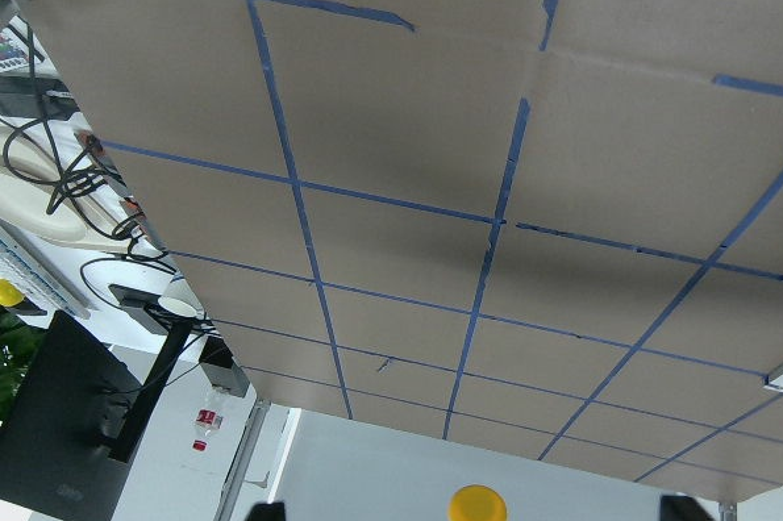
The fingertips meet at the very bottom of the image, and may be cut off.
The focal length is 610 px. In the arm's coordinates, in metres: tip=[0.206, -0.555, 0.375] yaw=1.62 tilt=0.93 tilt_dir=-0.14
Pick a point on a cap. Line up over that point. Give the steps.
Cap: pixel (478, 508)
Where the gripper would land: above the image
Error right in the image ≈ 0.009 m
Error up in the image ≈ -0.342 m
Image right, in the arm's axes = (cos(yaw), sin(yaw)) = (cos(1.62), sin(1.62)) = (-0.049, 0.999)
Image up, in the arm's axes = (-sin(yaw), cos(yaw)) = (-0.999, -0.049)
Move = error right × image right + error up × image up = 0.009 × (-0.049, 0.999) + (-0.342) × (-0.999, -0.049) = (0.341, 0.026) m
Target = tip + move = (0.206, -0.555) + (0.341, 0.026) = (0.547, -0.529) m
Length of the move = √(0.341² + 0.026²) = 0.342 m
Lined up before moving (within 0.02 m)? 0.342 ≥ 0.02, so no
